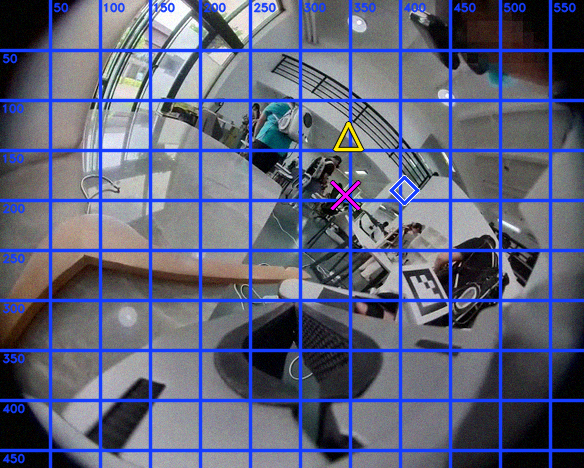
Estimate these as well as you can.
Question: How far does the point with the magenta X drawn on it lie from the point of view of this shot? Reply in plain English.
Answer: Its depth is about 5.53 meters.

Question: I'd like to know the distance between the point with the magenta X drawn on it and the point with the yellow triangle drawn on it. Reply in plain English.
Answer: The distance is about 2.61 meters.

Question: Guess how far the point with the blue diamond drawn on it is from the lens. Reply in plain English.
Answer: That's 3.59 meters.

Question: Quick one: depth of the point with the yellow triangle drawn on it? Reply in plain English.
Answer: Looks like 3.29 meters.

